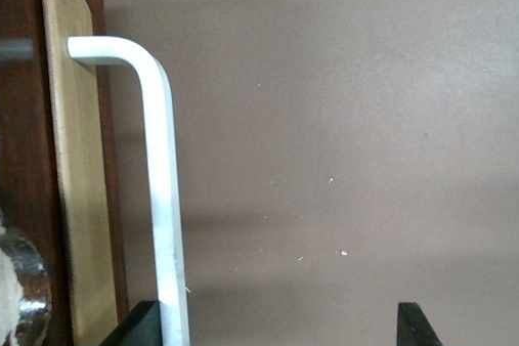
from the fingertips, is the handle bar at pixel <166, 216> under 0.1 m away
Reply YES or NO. YES
